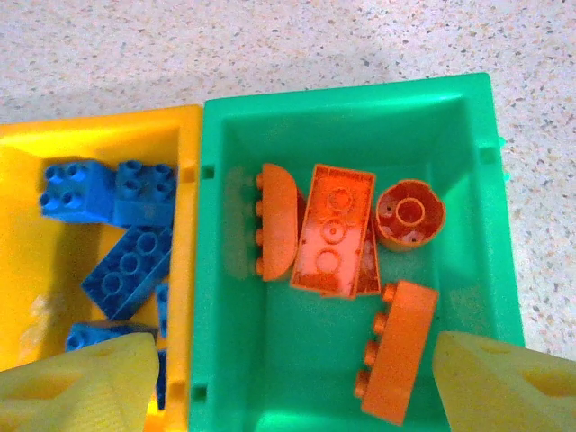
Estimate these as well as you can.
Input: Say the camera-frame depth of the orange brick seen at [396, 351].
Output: I'd say 0.16 meters.
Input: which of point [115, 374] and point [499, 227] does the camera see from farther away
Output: I'd go with point [499, 227].
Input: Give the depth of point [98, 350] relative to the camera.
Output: 0.08 meters from the camera.
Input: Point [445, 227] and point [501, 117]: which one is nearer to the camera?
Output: Point [445, 227] is closer.
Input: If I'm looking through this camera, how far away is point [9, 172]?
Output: 0.18 meters from the camera.
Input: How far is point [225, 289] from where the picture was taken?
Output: Close to 0.15 meters.
